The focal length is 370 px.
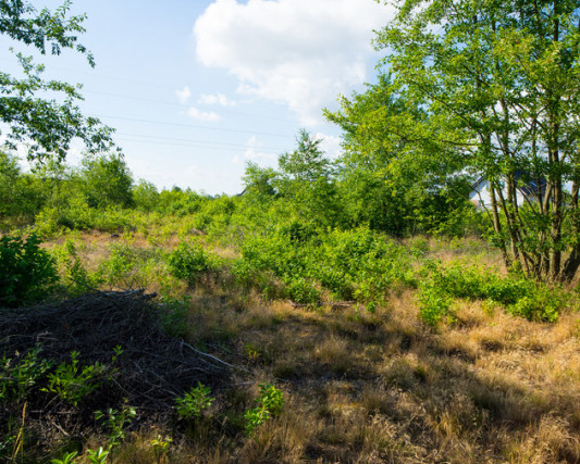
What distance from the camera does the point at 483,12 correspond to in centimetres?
753

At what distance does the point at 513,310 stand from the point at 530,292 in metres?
0.79

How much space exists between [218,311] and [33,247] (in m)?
3.11

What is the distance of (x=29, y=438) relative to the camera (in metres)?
3.38

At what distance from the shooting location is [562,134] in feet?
21.6

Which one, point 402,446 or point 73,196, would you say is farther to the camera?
point 73,196

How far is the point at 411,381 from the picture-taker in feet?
15.1

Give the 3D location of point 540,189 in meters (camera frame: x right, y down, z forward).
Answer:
(5.99, -1.02, 8.31)

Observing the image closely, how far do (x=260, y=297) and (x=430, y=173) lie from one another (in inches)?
186

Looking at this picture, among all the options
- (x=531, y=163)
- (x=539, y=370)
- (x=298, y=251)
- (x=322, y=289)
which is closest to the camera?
(x=539, y=370)

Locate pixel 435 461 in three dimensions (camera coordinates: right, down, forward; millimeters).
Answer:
(1297, 2015, 3264)

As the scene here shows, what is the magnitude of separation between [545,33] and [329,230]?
9.22 meters

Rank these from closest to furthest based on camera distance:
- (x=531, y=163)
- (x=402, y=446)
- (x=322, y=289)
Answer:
(x=402, y=446), (x=531, y=163), (x=322, y=289)

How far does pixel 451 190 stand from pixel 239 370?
21.5 feet

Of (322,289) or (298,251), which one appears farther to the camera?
(298,251)

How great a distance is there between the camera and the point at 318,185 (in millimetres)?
17803

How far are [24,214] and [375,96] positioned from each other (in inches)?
984

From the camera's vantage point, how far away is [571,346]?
5.33 metres

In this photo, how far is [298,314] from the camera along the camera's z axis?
7.16 meters

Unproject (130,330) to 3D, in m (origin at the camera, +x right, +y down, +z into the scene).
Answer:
(-2.02, 1.25, 5.01)

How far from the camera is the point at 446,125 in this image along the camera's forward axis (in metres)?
7.29

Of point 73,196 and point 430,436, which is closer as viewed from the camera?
point 430,436

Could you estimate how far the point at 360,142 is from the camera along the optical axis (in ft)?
29.1
